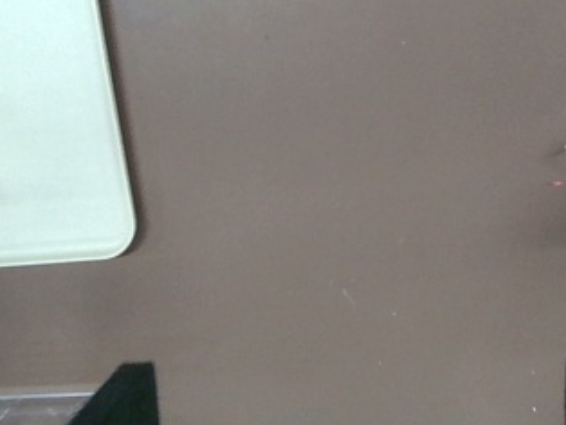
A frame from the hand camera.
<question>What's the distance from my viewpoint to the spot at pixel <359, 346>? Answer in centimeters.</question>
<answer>Around 65.9 cm.</answer>
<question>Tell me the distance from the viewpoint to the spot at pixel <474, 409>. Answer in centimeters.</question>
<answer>Looks like 65.3 cm.</answer>
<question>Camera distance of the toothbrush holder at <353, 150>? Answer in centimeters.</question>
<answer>No toothbrush holder in view, so I can't say.</answer>
